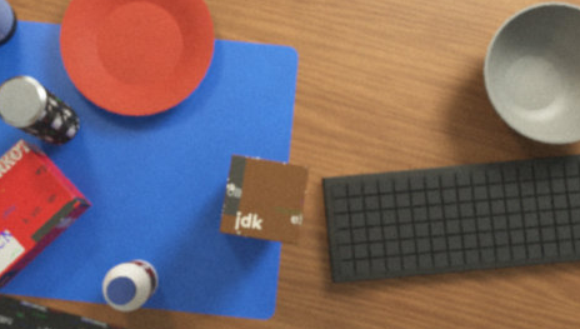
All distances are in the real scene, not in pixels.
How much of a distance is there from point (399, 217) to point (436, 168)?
77mm

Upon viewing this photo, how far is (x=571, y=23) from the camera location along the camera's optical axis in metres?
0.716

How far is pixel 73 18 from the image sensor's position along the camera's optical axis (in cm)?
66.4

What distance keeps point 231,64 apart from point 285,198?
0.284 meters

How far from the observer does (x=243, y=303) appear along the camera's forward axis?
66.7cm

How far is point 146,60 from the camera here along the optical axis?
683 mm

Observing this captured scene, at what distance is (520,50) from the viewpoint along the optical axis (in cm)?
73.8

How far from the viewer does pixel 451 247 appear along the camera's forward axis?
68.8cm

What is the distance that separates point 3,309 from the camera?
4.683ft

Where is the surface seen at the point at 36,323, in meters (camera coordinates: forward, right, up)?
(1.434, -0.703, -0.441)

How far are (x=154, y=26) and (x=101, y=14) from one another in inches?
2.67

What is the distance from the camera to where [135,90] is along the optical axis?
0.674m

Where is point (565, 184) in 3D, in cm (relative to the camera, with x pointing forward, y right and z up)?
(71.6, 33.3, -2.6)

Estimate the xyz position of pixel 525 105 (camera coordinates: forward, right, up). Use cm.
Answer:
(73.2, 29.1, 7.2)

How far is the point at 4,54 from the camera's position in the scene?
0.667 metres
